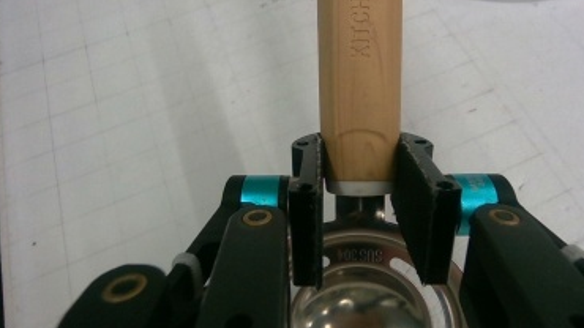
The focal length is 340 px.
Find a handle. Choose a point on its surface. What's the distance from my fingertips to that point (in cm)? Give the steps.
Where the fingertips would meet: pixel (350, 169), depth ≈ 11.2 cm
Handle: pixel (360, 63), depth ≈ 8.1 cm
Ahead = object depth − fingertip depth = 8.1 − 11.2 = -3.1 cm
Right of the fingertips ≈ 0.0 cm
Down from the fingertips ≈ -2.7 cm
Total distance = √(ahead² + right² + down²) = √((-3.1)² + 0.0² + (-2.7)²) = 4.1 cm
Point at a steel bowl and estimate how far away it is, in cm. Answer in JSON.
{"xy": [368, 298], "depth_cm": 8.3}
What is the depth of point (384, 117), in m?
0.082
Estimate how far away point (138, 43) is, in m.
0.192
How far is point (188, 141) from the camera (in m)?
0.168
